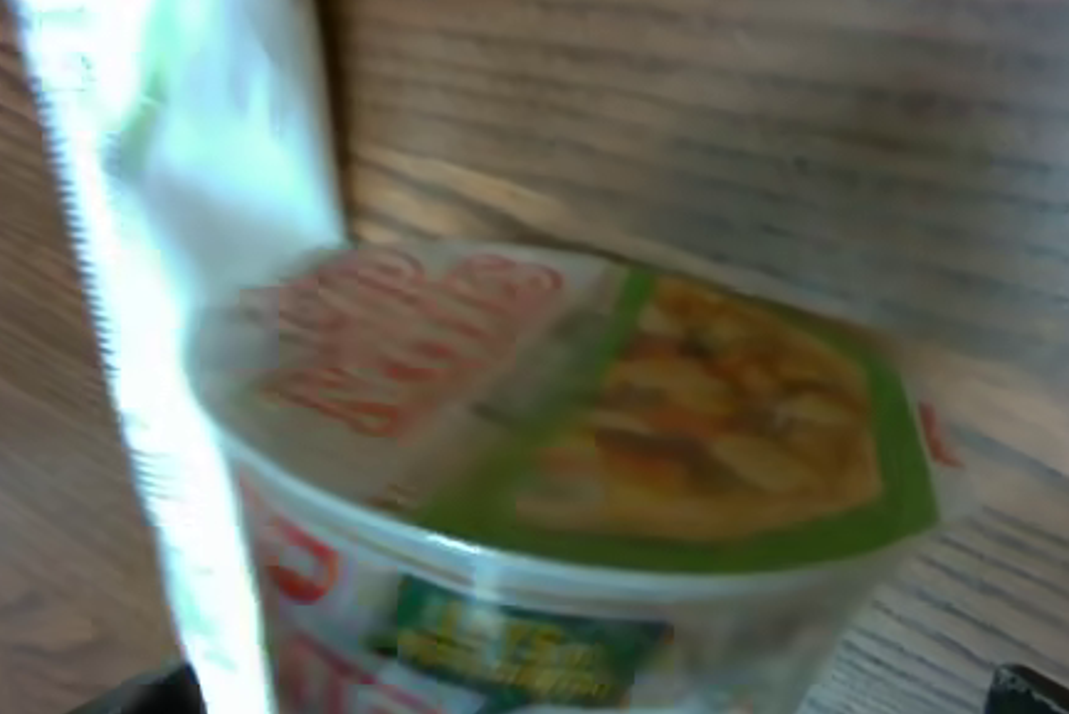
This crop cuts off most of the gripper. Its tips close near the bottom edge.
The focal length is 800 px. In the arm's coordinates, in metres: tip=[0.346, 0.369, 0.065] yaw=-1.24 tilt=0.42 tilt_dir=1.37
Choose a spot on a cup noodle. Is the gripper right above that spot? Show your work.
Cup noodle: pixel (549, 653)
Spot straight below the gripper: (586, 708)
Error right in the image ≈ 0.003 m
Error up in the image ≈ 0.017 m
Image right, in the arm's axes = (cos(yaw), sin(yaw)) = (cos(-1.24), sin(-1.24)) = (0.325, -0.946)
Image up, in the arm's axes = (-sin(yaw), cos(yaw)) = (0.946, 0.325)
Move = error right × image right + error up × image up = 0.003 × (0.325, -0.946) + 0.017 × (0.946, 0.325) = (0.017, 0.003) m
Goal = tip + move = (0.346, 0.369) + (0.017, 0.003) = (0.363, 0.372) m
Length of the move = √(0.017² + 0.003²) = 0.017 m
Lined up (within 0.02 m)? 0.017 < 0.02, so yes
